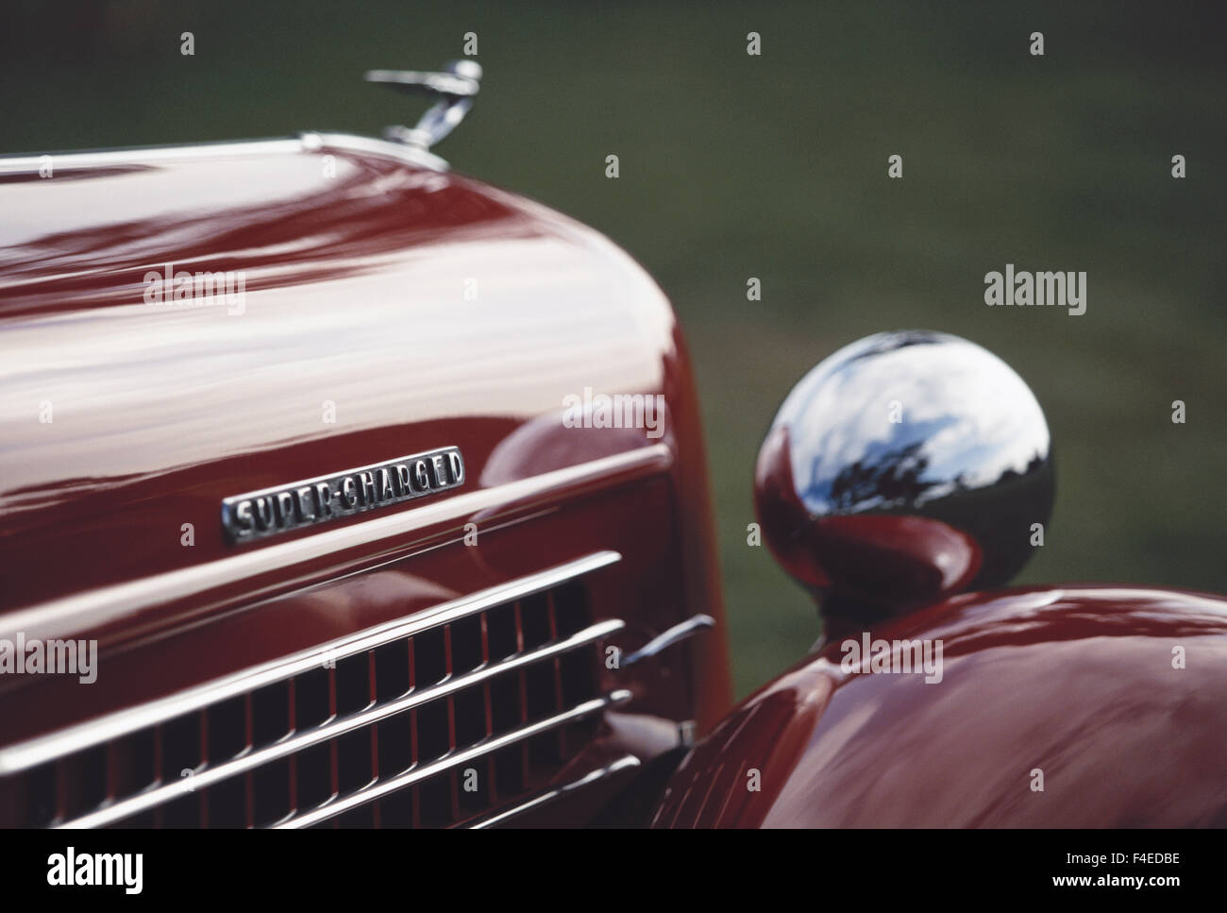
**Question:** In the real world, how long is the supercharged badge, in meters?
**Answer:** ~0.17 metres

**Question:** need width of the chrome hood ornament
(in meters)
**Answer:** ~0.06 metres

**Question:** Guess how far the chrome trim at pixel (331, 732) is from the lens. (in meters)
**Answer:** ~1.35 metres

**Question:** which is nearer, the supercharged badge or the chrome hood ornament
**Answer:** the supercharged badge

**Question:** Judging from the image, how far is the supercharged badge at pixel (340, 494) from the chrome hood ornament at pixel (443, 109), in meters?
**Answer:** ~0.59 metres

